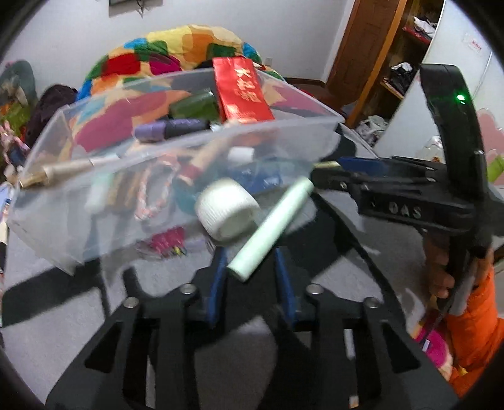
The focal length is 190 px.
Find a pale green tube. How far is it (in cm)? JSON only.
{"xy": [251, 255], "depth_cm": 11.7}
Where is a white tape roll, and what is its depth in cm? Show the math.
Position in the image: (226, 209)
Opposite edges: (204, 228), (246, 190)
Apparent size = √((246 − 204)² + (228 − 190)²) = 57 px
Real size ≈ 3.6 cm
Depth = focal length × real size / apparent size = 190 × 3.6 / 57 = 12.0 cm
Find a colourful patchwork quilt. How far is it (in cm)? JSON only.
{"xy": [182, 47], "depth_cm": 55.4}
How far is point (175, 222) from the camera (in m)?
0.135
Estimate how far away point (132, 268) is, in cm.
11.3
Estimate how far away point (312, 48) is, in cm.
159.1
